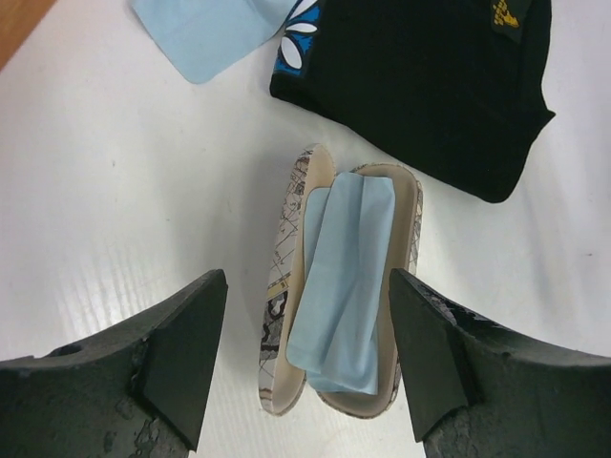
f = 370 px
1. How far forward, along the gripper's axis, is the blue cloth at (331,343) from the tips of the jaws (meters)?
0.015 m
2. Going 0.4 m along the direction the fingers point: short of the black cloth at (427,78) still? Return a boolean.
false
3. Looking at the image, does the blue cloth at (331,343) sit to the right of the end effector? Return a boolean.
true
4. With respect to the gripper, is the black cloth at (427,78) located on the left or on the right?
right
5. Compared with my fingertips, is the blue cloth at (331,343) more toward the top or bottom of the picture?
bottom
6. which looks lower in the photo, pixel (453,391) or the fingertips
pixel (453,391)
